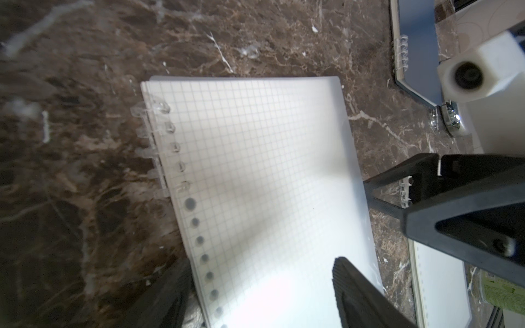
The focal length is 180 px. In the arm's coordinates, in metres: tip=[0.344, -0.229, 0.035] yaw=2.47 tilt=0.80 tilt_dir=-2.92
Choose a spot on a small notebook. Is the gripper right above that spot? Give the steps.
Small notebook: pixel (252, 149)
Going straight down, the gripper lands at: (241, 254)
Offset right in the image ~ 0.007 m
Offset up in the image ~ 0.062 m
Image right, in the arm's axes = (cos(yaw), sin(yaw)) = (cos(2.47), sin(2.47)) = (-0.783, 0.622)
Image up, in the arm's axes = (-sin(yaw), cos(yaw)) = (-0.622, -0.783)
Move = offset right * image right + offset up * image up = 0.007 * (-0.783, 0.622) + 0.062 * (-0.622, -0.783) = (-0.044, -0.044) m
Target = tip + move = (0.344, -0.229) + (-0.044, -0.044) = (0.300, -0.273) m
Length of the move = sqrt((-0.044)**2 + (-0.044)**2) = 0.062 m
Lined up (within 0.02 m)? 0.062 >= 0.02, so no
